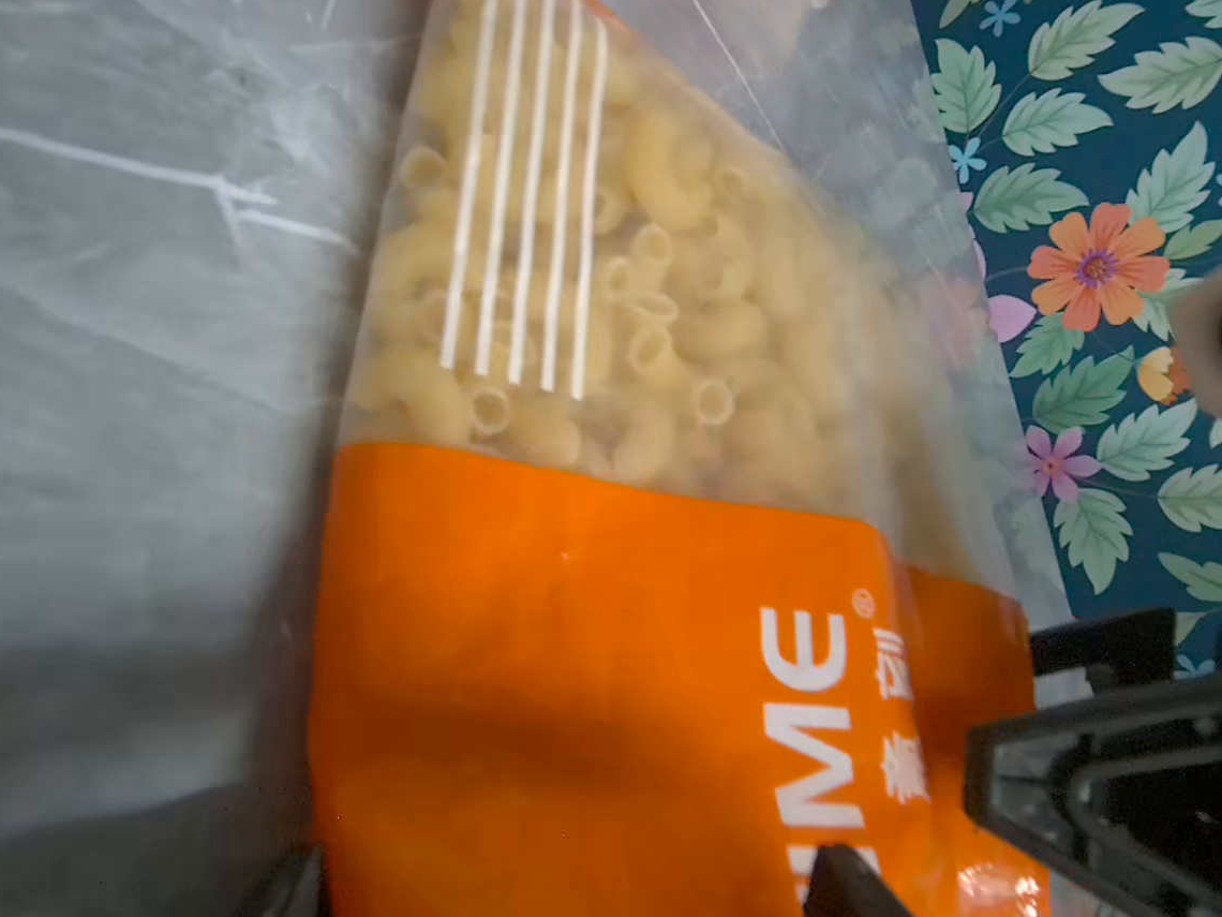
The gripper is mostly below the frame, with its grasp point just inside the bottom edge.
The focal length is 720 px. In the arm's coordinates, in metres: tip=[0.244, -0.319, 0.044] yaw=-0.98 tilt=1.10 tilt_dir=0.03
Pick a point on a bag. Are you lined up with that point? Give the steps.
Bag: at (596, 697)
Spot straight below the gripper: (572, 893)
Gap right in the image ~ 0.005 m
Gap up in the image ~ 0.023 m
Image right, in the arm's axes = (cos(yaw), sin(yaw)) = (cos(-0.98), sin(-0.98)) = (0.557, -0.830)
Image up, in the arm's axes = (-sin(yaw), cos(yaw)) = (0.830, 0.557)
Move = gap right * image right + gap up * image up = 0.005 * (0.557, -0.830) + 0.023 * (0.830, 0.557) = (0.022, 0.009) m
Goal = tip + move = (0.244, -0.319) + (0.022, 0.009) = (0.266, -0.310) m
Distance to move = sqrt(0.022**2 + 0.009**2) = 0.024 m
Lined up (within 0.02 m)? 0.024 >= 0.02, so no
